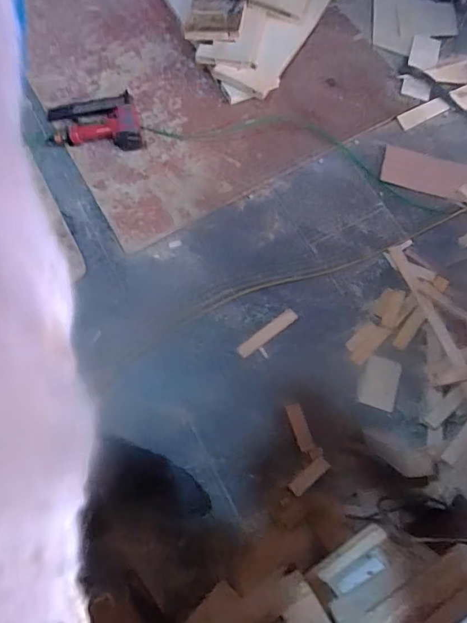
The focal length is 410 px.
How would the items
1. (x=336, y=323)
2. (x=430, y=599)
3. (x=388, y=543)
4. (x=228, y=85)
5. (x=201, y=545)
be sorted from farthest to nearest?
1. (x=228, y=85)
2. (x=336, y=323)
3. (x=201, y=545)
4. (x=388, y=543)
5. (x=430, y=599)

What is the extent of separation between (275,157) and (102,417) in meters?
1.016

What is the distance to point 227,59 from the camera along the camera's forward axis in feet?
4.687

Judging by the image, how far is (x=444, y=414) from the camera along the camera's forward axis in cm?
115.7

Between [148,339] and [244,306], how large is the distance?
1.018ft

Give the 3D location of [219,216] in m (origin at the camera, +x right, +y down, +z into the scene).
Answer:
(-0.045, -0.318, 1.370)

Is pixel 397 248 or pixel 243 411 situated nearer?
pixel 243 411

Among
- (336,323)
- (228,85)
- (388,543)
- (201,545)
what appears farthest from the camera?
(228,85)

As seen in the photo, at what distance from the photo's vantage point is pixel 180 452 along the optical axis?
1191 mm

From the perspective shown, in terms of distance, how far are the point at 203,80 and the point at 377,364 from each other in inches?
45.15

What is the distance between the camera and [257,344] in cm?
126.2

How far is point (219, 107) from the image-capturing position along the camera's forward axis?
1471mm

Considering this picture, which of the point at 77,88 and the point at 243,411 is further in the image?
the point at 77,88

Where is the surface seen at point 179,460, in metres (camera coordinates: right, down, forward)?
(-0.154, 0.425, 1.186)

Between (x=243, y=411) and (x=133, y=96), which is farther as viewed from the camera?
(x=133, y=96)

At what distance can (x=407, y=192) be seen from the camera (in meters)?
1.405

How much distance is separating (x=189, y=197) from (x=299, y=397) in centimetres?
74.1

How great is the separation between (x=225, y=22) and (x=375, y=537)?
1564mm

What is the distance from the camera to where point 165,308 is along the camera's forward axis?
1.287m

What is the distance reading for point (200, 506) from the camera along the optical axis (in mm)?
1144

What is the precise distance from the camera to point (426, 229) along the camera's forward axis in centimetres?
136.6

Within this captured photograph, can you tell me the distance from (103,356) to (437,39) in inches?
66.20

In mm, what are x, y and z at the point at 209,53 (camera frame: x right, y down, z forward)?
(-86, -912, 1446)
